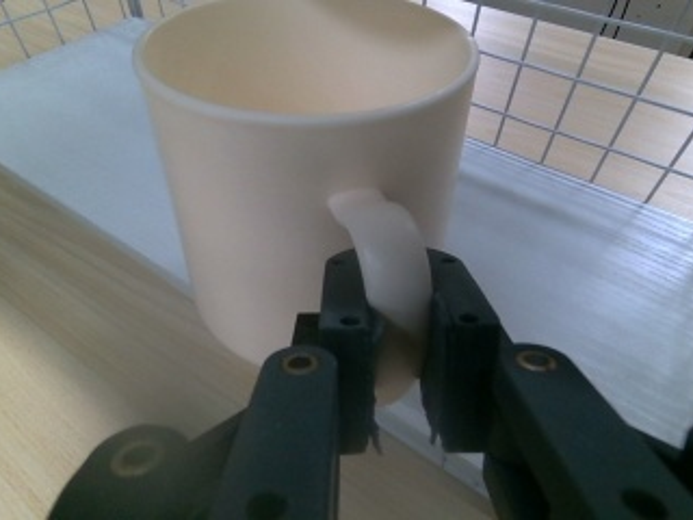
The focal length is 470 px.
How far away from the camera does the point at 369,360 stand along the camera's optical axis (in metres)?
0.076

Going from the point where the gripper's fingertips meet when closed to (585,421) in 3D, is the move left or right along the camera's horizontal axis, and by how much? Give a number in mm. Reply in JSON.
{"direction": "right", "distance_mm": 20}

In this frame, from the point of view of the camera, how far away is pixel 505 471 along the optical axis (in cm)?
7.2

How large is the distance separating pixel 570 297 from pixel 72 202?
8.44 inches

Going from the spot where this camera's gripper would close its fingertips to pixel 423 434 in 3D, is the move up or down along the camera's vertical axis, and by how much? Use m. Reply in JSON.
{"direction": "down", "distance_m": 0.049}

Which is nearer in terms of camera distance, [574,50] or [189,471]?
[189,471]

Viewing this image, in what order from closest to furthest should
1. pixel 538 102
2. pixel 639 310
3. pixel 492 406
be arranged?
pixel 492 406
pixel 639 310
pixel 538 102

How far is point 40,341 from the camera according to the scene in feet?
0.593

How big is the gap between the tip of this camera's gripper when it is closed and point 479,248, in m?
0.097

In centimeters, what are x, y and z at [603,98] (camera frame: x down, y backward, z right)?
(-10.7, -31.1, 17.1)

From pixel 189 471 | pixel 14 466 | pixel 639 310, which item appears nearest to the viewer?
pixel 189 471

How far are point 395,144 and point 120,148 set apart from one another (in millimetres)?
196

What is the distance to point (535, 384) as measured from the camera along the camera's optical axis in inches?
2.57

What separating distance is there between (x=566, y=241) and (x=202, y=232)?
6.11 inches

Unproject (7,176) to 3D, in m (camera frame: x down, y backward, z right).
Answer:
(-0.044, -0.245, -0.178)

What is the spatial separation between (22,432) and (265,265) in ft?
0.380

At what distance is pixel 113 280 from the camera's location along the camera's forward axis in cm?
20.1

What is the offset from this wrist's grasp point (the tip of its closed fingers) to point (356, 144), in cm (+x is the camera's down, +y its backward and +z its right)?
(-2.8, 2.6, -0.7)

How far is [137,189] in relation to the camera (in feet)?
0.709

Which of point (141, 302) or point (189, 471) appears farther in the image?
point (141, 302)

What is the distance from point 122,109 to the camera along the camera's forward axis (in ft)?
0.857

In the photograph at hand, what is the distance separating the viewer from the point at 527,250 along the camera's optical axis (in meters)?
0.198

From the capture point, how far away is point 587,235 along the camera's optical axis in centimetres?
20.5

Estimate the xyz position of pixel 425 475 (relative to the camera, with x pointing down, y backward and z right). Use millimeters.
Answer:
(69, -150, 25)

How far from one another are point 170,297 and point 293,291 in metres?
0.096

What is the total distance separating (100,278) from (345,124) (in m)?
0.162

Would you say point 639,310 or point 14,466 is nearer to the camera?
point 14,466
